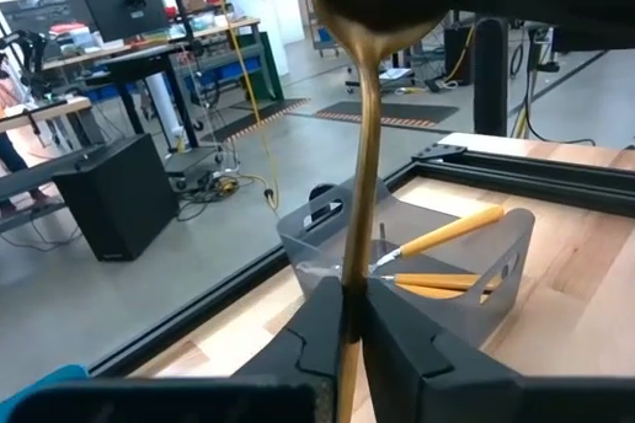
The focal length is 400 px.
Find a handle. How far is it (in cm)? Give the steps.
Position in the image: (465, 225)
Edges: (401, 251), (503, 210)
Span in the image = sqrt((503 - 401)^2 + (251 - 210)^2) = 110 px
Physical span: about 9.5 cm
Depth = focal length * physical span / span in the image = 400 * 9.5 / 110 = 34.5 cm
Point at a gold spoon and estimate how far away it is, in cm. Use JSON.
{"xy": [375, 26], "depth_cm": 8.3}
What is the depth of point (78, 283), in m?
2.15
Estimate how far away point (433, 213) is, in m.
0.40
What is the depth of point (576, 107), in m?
3.00
